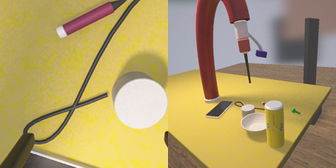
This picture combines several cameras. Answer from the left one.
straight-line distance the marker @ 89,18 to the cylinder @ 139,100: 0.103 metres
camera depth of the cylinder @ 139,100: 0.205 metres
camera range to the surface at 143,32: 0.225 metres
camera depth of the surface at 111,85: 0.243 metres
